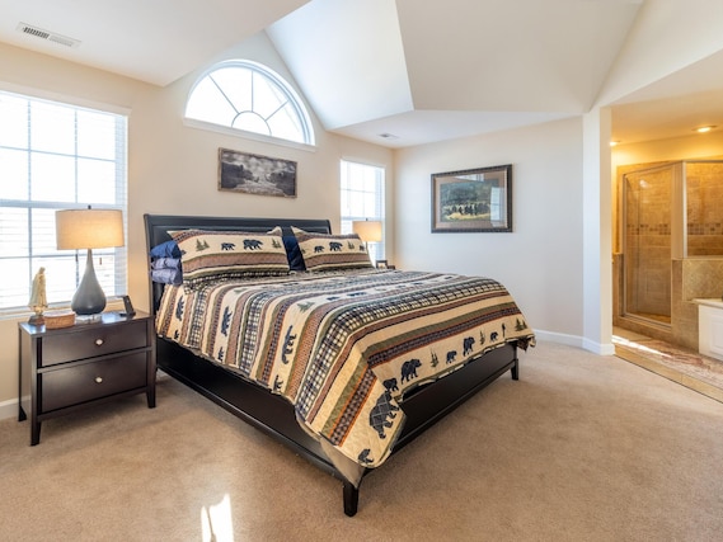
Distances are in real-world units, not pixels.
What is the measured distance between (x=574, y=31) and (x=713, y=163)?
248 centimetres

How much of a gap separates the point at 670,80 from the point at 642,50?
0.34m

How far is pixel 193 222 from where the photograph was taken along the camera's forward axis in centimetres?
342

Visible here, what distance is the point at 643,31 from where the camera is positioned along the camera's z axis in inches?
123

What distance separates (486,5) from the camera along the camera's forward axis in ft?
9.75

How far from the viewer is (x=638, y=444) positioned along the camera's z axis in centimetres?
211

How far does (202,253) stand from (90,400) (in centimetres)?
112

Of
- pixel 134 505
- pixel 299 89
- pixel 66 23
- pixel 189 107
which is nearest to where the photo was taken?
pixel 134 505

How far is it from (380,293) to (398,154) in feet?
12.1

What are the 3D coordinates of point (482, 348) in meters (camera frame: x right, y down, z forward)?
(0.78, 0.50, 2.53)

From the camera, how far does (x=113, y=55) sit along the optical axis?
265 cm

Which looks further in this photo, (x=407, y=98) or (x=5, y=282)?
(x=407, y=98)

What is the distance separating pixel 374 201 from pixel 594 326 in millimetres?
3015

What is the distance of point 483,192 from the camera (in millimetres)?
4706

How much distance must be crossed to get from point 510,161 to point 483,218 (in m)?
0.71

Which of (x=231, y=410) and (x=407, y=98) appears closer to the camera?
(x=231, y=410)

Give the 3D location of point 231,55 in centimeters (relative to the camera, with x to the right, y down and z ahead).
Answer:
(-120, -200, 364)

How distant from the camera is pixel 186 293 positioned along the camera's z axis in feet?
8.91

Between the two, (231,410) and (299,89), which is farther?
(299,89)

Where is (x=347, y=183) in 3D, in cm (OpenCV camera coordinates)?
(-17, -111, 496)

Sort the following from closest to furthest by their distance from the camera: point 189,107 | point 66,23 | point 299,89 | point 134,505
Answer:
point 134,505 → point 66,23 → point 189,107 → point 299,89

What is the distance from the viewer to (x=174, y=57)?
2.70 m

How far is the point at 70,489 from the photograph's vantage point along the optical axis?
5.91 feet
